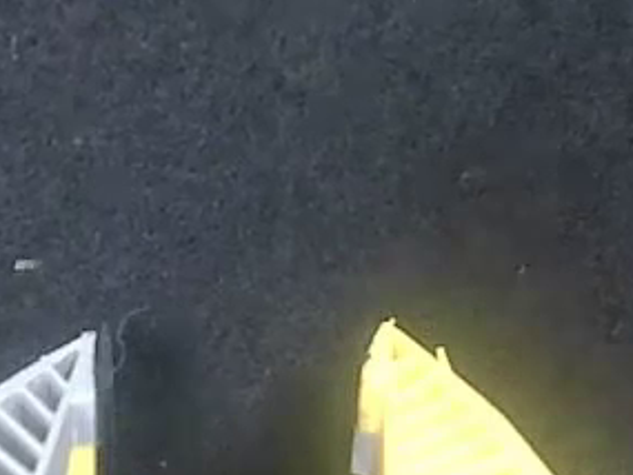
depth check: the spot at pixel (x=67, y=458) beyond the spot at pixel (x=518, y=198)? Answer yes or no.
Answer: no
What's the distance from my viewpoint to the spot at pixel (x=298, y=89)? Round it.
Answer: It's 13 cm away.
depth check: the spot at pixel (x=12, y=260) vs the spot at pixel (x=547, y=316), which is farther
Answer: It would be the spot at pixel (x=547, y=316).
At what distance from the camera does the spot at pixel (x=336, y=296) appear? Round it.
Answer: Depth: 14 cm.
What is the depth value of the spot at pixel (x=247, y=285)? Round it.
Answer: I'd say 13 cm.
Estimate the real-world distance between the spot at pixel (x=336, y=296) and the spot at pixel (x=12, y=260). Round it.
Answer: Straight line: 4 cm.
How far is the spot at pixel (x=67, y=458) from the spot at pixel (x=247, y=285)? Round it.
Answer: I'd say 4 cm.
